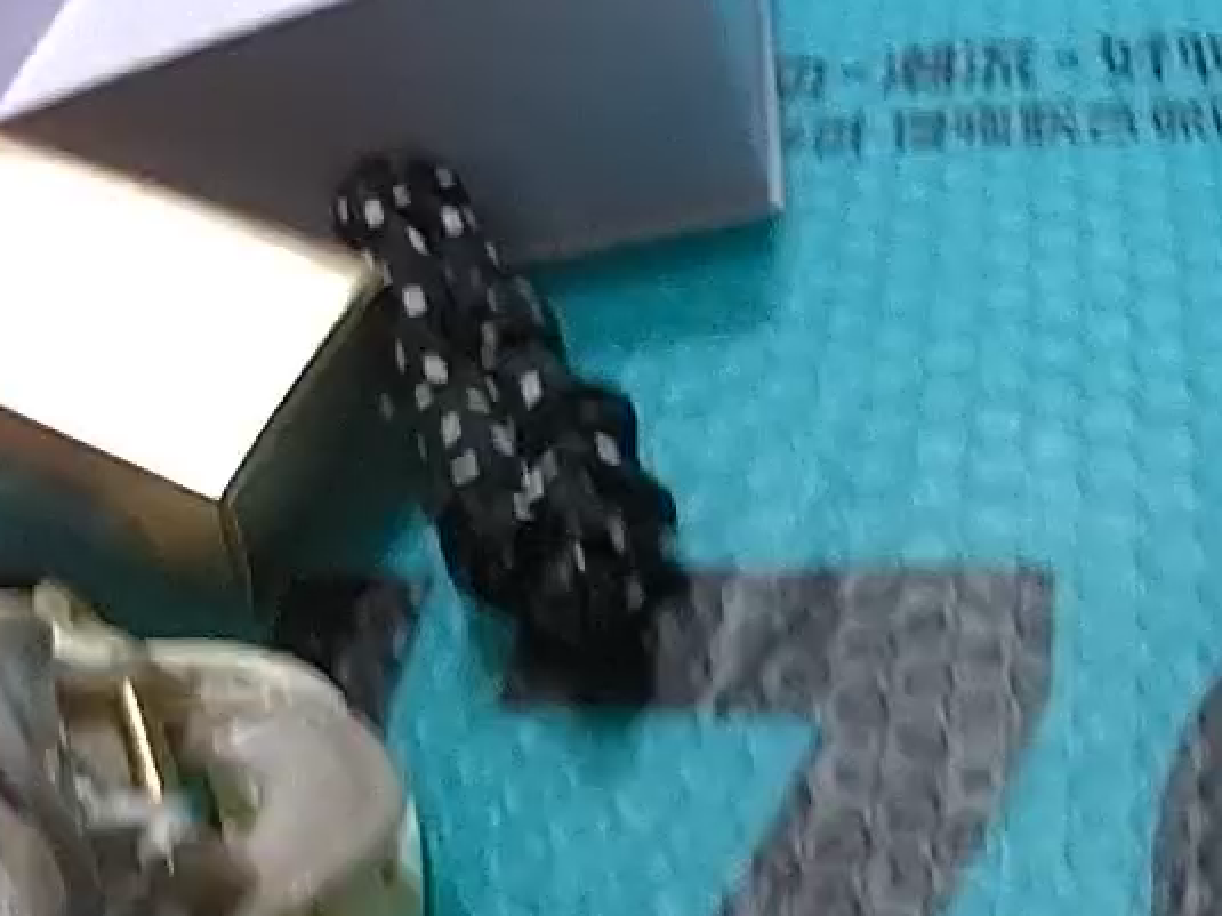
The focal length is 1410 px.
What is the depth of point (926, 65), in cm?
24.0
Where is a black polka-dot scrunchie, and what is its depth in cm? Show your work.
Location: (556, 533)
Endpoints: (420, 463), (592, 383)
Size in the image = sqrt((592 - 420)^2 + (463 - 383)^2) = 190 px
Physical size: about 2.5 cm
Distance = focal length * physical size / size in the image = 1410 * 2.5 / 190 = 18.6 cm
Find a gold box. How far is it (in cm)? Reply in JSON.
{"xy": [85, 366], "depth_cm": 18.1}
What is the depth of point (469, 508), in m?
0.174
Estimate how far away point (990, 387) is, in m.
0.191
